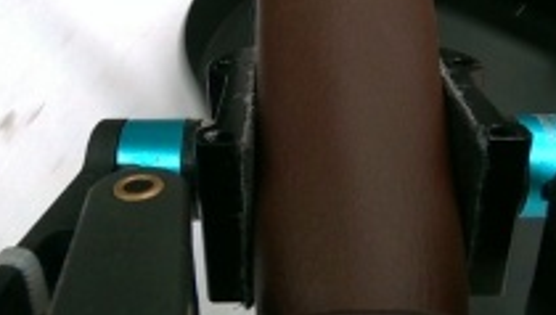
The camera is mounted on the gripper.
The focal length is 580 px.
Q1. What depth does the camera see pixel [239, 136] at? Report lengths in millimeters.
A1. 82 mm

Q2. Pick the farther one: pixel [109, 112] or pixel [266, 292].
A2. pixel [109, 112]

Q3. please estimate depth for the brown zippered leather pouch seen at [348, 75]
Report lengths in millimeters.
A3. 89 mm

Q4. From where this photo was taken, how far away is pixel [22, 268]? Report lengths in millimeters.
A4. 71 mm

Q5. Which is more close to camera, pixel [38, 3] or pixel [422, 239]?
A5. pixel [422, 239]

